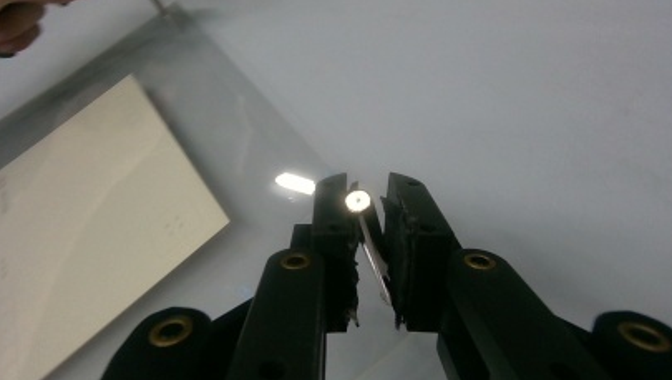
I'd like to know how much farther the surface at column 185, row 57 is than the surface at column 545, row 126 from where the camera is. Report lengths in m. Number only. 0.131
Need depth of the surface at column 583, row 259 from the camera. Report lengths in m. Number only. 0.137
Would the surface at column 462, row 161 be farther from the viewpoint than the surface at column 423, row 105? no
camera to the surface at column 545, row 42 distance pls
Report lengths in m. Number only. 0.206
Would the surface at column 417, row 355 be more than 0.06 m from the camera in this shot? yes
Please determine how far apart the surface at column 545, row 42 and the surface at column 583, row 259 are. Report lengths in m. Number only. 0.133
